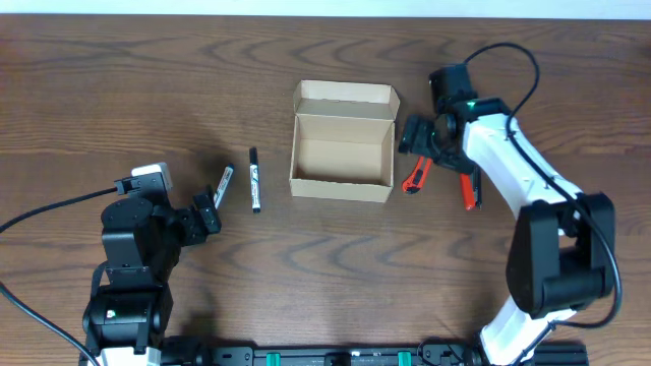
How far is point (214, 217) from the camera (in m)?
0.671
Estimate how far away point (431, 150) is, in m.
0.806
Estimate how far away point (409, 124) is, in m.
0.841
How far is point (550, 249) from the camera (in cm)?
47.0
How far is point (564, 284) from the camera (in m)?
0.482
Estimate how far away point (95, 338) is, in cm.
49.2
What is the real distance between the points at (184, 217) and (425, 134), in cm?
43.2
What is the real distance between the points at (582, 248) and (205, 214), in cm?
48.1
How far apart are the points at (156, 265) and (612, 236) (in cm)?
51.3
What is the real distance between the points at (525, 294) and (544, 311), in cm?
2.6
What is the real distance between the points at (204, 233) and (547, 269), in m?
0.445
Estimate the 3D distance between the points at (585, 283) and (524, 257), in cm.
6.7
